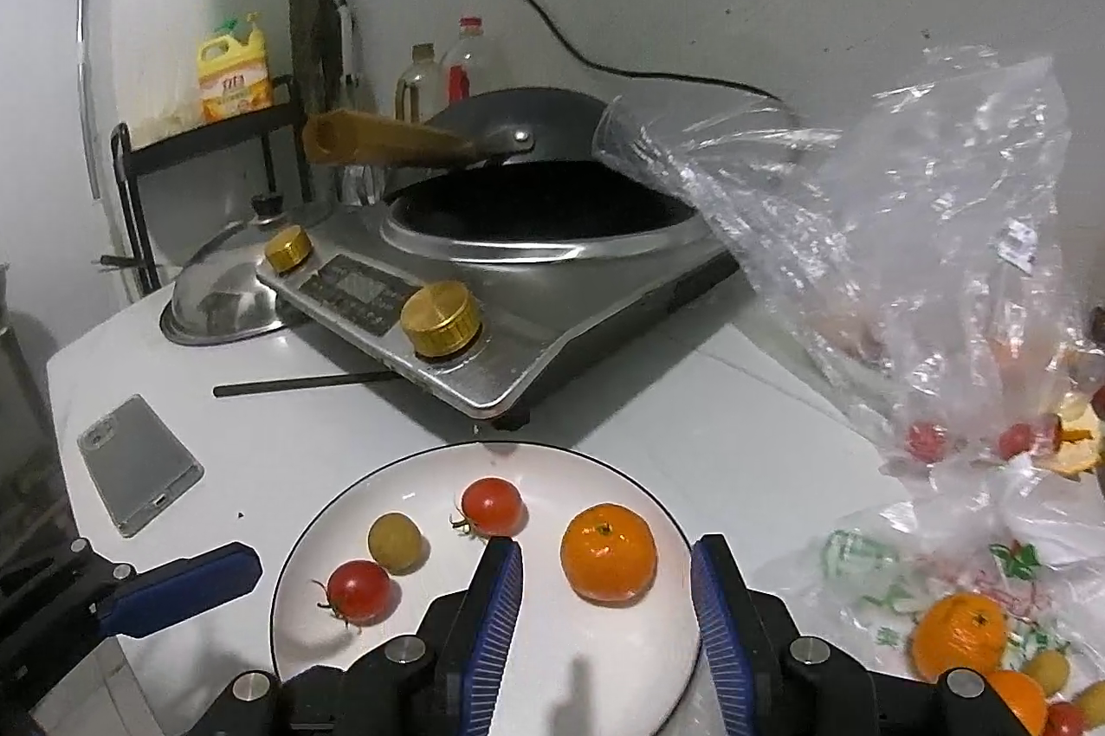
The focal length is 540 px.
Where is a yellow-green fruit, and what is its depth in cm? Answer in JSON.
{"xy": [395, 543], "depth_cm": 21.8}
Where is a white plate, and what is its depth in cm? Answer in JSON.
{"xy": [630, 674], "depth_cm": 19.0}
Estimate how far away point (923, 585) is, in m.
0.22
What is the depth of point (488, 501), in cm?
23.8
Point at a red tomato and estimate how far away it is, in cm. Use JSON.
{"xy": [493, 504], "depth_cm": 23.8}
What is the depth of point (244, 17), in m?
0.61
